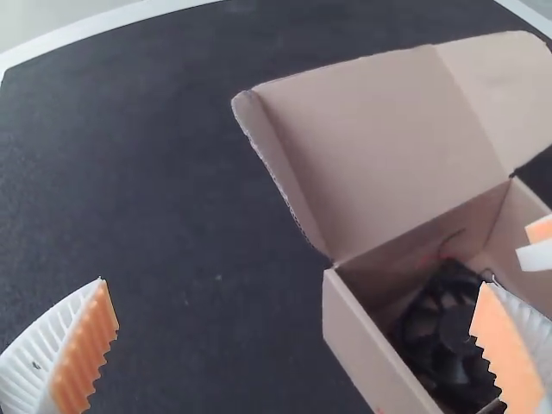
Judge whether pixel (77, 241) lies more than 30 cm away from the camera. Yes
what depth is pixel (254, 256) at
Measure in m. Approx. 0.407 m
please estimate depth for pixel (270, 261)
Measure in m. Approx. 0.403 m
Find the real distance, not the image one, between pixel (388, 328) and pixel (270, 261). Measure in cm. Approx. 11.6 cm
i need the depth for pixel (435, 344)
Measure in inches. Approx. 12.1 in
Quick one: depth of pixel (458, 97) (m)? Approx. 0.353 m
